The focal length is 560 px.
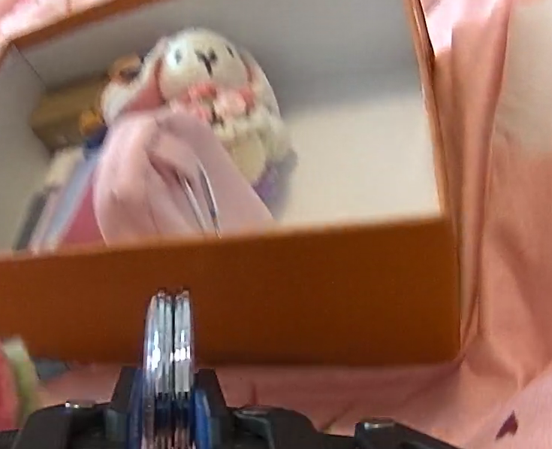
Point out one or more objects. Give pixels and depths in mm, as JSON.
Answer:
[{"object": "glitter compact", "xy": [170, 389], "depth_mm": 112}]

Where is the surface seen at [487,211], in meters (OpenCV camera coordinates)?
(0.104, -0.007, 0.263)

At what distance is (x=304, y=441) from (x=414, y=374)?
0.20 metres

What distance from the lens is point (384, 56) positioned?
1.229 feet

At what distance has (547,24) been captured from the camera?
25.9cm

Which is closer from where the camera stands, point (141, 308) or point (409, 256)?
point (409, 256)

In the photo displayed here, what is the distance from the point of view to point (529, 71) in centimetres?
26.2

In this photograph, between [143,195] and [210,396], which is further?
[143,195]

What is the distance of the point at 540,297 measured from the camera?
0.752 feet

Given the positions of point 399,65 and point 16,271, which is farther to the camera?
point 399,65

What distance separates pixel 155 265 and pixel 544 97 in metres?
0.20

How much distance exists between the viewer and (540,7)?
0.888ft

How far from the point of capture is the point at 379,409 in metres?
0.26

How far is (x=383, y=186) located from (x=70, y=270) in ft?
0.61

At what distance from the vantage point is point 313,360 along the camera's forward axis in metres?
0.27

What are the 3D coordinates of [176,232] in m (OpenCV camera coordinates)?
(-0.042, 0.003, 0.237)

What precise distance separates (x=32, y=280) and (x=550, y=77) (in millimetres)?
265

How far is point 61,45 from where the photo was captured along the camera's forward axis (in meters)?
0.39
